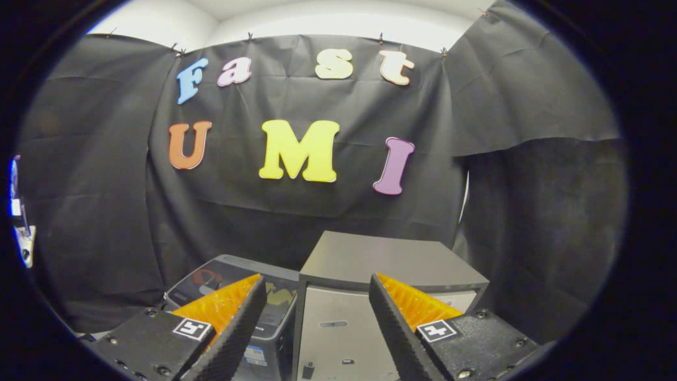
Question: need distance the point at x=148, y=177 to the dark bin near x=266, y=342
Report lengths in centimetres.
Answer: around 72.3 centimetres

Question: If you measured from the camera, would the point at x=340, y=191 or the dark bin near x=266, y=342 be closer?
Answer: the dark bin near x=266, y=342

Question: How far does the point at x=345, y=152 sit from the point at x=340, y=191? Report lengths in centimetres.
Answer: around 11.0 centimetres

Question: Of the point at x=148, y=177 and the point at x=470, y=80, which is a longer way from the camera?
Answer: the point at x=148, y=177

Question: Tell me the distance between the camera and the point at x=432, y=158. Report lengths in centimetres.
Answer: around 48.2 centimetres

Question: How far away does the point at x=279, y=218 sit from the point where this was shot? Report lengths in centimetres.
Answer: around 52.8 centimetres

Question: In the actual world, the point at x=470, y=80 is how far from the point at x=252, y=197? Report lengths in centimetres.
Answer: around 69.6 centimetres

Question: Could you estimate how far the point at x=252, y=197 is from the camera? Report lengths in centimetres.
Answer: around 52.7 centimetres

